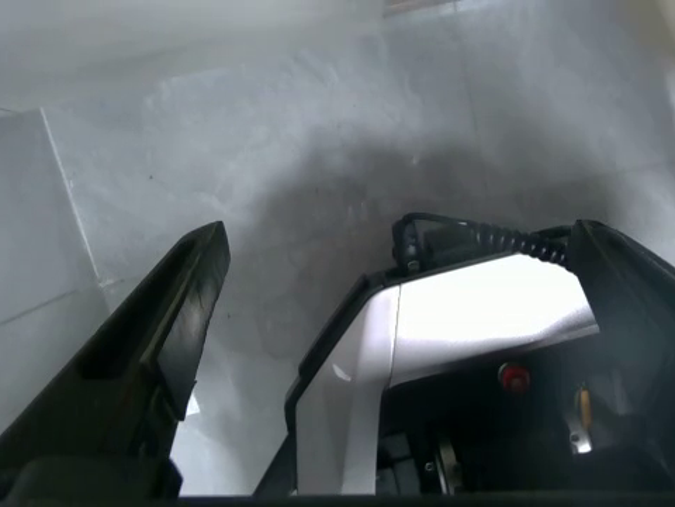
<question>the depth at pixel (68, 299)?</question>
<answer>Approximately 59.0 cm.</answer>
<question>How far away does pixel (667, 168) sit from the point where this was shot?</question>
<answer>Approximately 62.7 cm.</answer>
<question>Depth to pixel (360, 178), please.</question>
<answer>Approximately 63.0 cm.</answer>
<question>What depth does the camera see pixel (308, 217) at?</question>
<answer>Approximately 64.0 cm.</answer>
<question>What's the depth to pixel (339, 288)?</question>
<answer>Approximately 65.7 cm.</answer>
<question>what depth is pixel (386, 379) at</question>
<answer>Approximately 42.8 cm.</answer>
